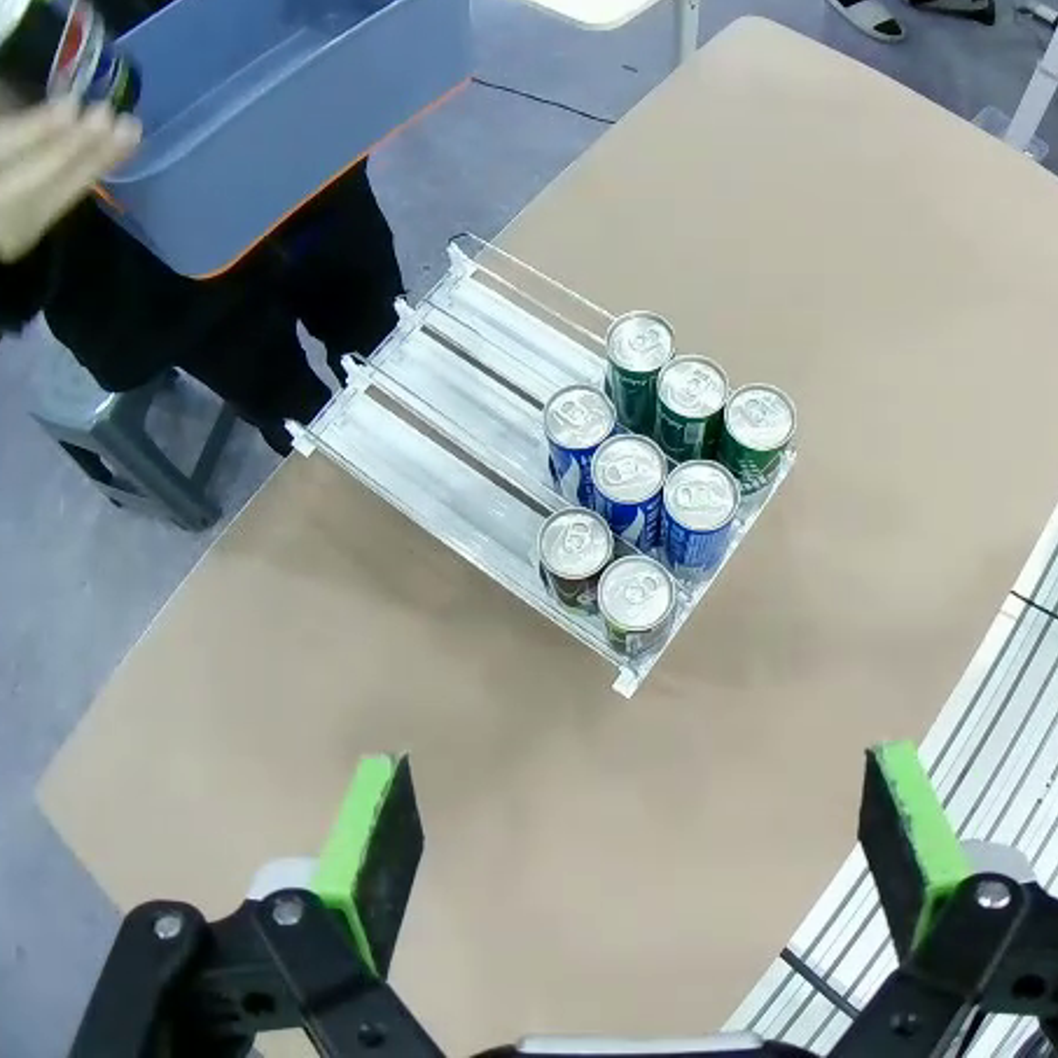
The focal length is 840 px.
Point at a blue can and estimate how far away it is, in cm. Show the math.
Location: (701, 496)
Edges: (664, 520), (734, 520)
Apparent size = 734 - 664 = 70 px
True size: about 4.7 cm
Depth = focal length * true size / apparent size = 840 * 4.7 / 70 = 56.4 cm
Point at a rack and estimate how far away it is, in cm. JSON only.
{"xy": [433, 426], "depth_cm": 73.3}
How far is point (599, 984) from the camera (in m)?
0.580
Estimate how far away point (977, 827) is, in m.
0.743
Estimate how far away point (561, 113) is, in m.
2.080
